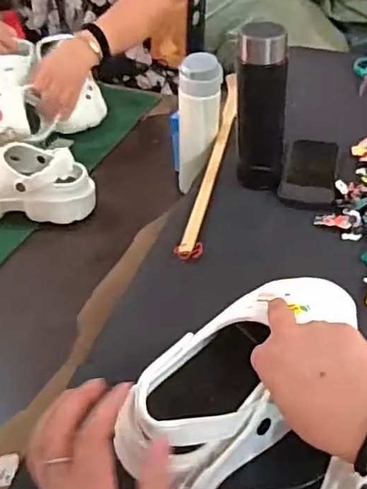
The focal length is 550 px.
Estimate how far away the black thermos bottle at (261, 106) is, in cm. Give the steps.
Endpoints: (261, 21), (261, 190)
True size ≈ 22.4 cm
Size in pixels = 190 - 21 = 169 px
Depth = focal length * true size / size in pixels = 550 * 22.4 / 169 = 72.9 cm
